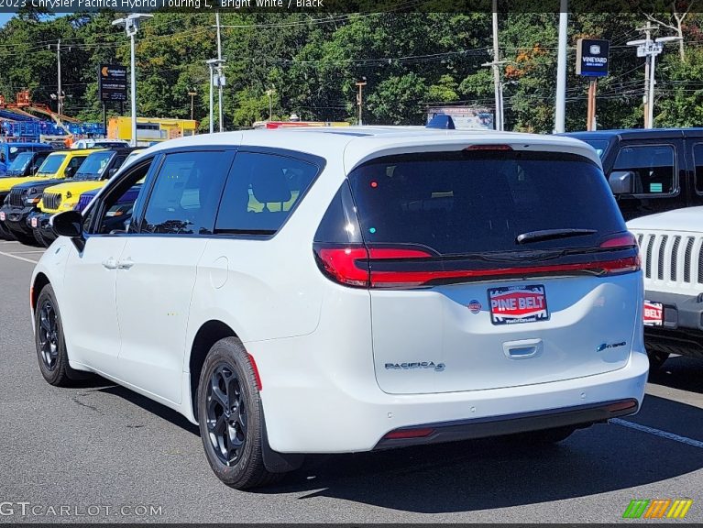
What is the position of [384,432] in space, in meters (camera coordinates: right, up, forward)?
(0.15, -0.76, 4.49)

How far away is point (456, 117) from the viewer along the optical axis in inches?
3137

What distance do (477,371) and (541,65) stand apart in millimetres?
72649

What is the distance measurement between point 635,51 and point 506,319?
248ft

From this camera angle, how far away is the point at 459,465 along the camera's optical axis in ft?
18.6

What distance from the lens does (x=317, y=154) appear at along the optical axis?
496 cm

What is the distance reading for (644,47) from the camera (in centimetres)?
4188

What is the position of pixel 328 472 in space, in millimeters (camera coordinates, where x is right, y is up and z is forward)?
(-126, -1148, 5492)

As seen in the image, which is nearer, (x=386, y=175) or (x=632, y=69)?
(x=386, y=175)

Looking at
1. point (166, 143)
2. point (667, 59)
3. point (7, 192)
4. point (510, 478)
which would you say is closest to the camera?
point (510, 478)

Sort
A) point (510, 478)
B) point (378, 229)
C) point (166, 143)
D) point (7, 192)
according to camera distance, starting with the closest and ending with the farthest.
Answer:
point (378, 229) < point (510, 478) < point (166, 143) < point (7, 192)

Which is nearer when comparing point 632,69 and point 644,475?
point 644,475

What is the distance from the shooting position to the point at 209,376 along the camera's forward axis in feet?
17.3

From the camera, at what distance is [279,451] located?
4.75m

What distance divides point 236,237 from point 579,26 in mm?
71628

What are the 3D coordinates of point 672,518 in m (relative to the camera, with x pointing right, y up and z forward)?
(1.54, -1.22, 4.79)

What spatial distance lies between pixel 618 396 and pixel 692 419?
205 centimetres

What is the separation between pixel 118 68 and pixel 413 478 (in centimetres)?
6457

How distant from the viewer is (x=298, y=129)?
5.77 metres

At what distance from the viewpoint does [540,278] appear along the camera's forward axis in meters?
4.79

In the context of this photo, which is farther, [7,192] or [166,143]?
[7,192]

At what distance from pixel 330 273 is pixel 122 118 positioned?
6682 centimetres

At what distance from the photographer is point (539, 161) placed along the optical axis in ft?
16.6
